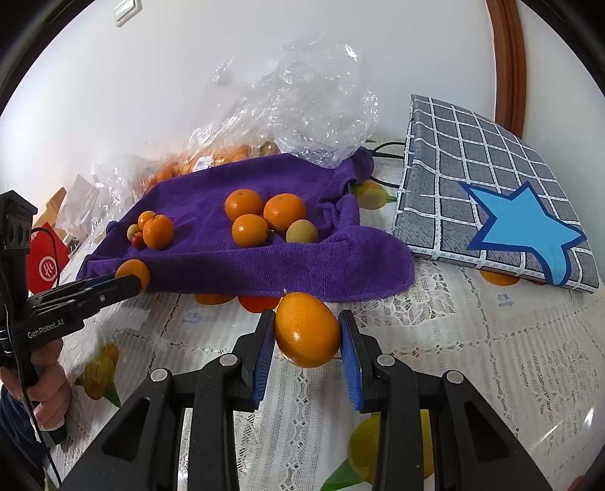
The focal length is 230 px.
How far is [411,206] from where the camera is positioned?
0.19m

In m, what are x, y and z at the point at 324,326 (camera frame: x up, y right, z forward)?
(-0.031, 0.008, 0.100)

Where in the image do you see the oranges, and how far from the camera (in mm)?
(251,230), 200 mm

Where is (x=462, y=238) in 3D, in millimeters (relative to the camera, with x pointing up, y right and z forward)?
(14, 122, 152)

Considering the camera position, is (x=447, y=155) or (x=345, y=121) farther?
(x=345, y=121)

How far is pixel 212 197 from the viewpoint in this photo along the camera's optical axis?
0.32m

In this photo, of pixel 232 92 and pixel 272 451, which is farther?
pixel 232 92

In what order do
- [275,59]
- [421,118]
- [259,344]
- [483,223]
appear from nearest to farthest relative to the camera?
1. [259,344]
2. [483,223]
3. [421,118]
4. [275,59]

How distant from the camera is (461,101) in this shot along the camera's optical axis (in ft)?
1.09

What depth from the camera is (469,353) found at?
4.33 inches

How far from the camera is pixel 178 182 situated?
34.2cm

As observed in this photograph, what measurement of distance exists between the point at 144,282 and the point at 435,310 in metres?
0.23

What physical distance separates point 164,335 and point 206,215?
0.553 feet

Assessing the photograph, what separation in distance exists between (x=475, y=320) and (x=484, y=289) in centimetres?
3.0

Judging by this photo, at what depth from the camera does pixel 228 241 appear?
228mm

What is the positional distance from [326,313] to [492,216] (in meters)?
0.19

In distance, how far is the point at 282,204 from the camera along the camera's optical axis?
210mm

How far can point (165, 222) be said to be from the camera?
0.774ft
